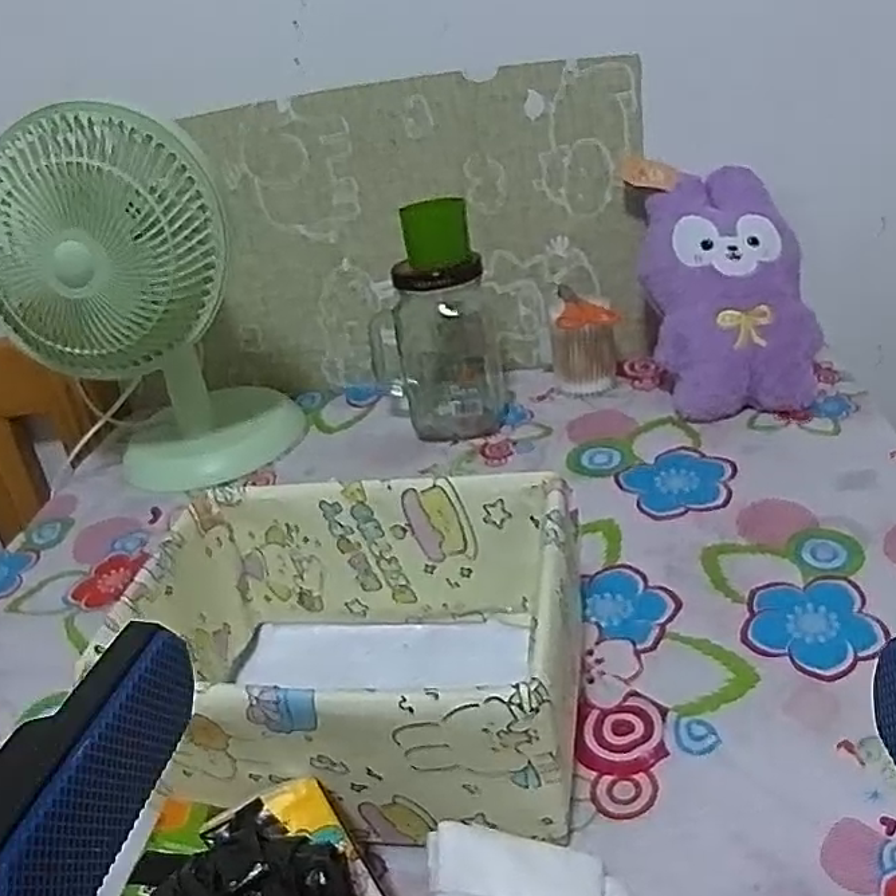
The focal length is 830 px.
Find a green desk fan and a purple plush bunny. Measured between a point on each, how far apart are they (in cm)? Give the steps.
Green desk fan: at (94, 219), depth ≈ 50.4 cm
Purple plush bunny: at (720, 256), depth ≈ 64.8 cm
Offset across the image ≈ 45.4 cm
Depth offset = 64.8 − 50.4 = 14.4 cm
Distance = √(offset across the image² + depth offset²) = √(45.4² + 14.4²) = 47.6 cm
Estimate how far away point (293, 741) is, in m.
0.284
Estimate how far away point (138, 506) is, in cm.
61.7
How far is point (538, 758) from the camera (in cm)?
28.2
